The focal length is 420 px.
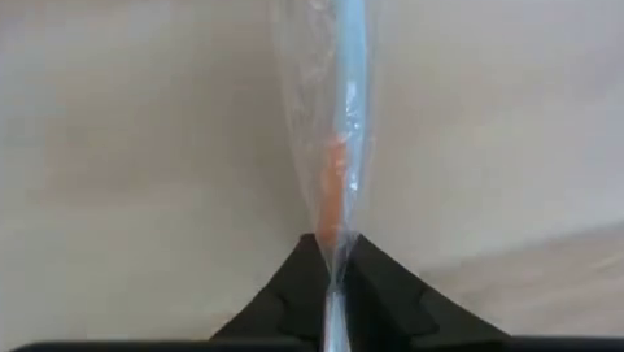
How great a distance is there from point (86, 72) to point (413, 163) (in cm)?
8.3

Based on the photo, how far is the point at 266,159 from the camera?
0.11 m

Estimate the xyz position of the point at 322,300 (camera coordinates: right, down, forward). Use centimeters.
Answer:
(0.2, 2.1, 7.0)

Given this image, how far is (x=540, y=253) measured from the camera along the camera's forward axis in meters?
0.13

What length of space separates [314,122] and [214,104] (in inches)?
0.96

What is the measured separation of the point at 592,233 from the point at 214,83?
12.0 centimetres

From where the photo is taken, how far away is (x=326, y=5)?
0.309 feet

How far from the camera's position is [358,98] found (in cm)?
10.1

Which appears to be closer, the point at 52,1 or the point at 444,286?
the point at 52,1

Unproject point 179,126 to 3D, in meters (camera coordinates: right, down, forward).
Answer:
(-0.032, -0.012, 0.100)

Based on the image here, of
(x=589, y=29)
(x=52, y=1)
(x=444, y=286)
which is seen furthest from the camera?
(x=444, y=286)

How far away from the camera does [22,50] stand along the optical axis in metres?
0.09

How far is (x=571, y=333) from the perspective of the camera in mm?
145

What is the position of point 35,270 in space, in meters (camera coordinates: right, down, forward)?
(-0.073, 0.025, 0.108)

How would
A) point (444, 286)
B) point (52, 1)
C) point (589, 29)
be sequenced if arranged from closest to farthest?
point (52, 1) → point (589, 29) → point (444, 286)

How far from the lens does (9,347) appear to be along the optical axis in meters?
0.12

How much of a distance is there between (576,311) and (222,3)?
0.14 meters

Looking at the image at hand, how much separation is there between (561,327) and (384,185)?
0.09m

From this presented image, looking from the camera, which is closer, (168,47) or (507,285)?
(168,47)

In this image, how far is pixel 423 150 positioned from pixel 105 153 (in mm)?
80

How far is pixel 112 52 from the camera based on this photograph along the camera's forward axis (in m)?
0.09

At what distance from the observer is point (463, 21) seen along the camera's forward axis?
4.00 inches
